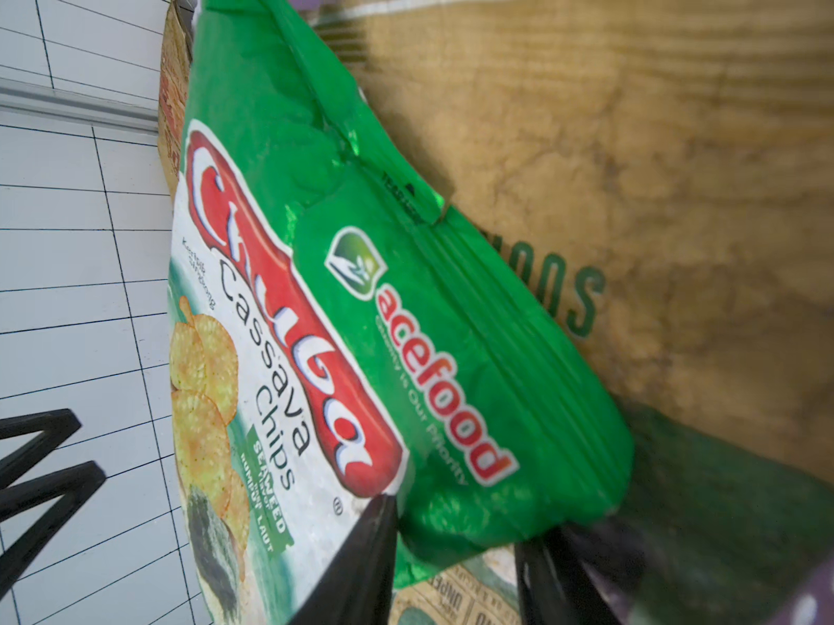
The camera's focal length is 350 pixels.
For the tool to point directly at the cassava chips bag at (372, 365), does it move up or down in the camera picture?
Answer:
up
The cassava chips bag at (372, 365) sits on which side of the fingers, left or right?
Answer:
left
